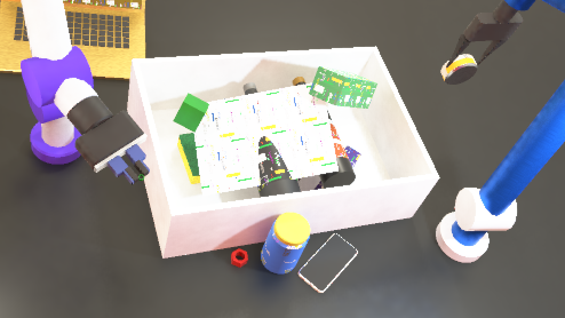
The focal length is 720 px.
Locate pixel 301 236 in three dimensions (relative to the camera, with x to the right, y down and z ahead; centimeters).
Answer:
(3.9, 15.6, 145.3)

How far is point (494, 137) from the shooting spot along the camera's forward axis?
194.3 cm

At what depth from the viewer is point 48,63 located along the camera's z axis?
1.228 metres

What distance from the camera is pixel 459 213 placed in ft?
5.282

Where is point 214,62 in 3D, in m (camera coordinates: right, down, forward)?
(-0.153, -0.219, 1.646)

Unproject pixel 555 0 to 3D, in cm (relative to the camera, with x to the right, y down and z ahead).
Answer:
(51.5, -29.9, 133.2)

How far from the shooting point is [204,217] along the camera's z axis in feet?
4.650

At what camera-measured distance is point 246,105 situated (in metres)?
1.606

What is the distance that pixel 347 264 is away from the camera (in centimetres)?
158.9

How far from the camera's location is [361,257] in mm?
1617

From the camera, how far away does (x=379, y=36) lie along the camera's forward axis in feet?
6.816

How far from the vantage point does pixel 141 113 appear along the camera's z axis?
5.084 feet
